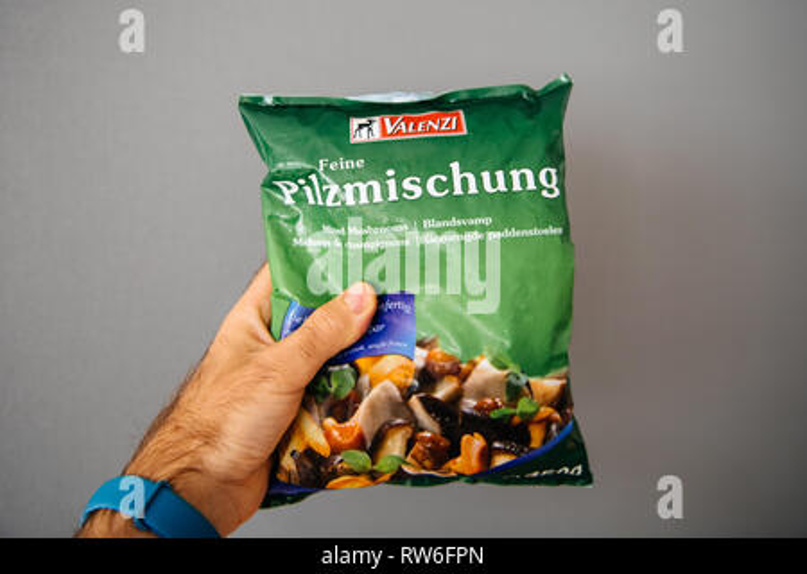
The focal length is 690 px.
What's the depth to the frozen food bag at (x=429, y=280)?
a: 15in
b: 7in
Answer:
a
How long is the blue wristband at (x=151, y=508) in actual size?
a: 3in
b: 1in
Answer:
a
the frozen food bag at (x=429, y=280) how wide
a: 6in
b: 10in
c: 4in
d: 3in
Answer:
a
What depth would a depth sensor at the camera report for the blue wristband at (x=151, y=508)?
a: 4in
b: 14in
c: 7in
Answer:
b
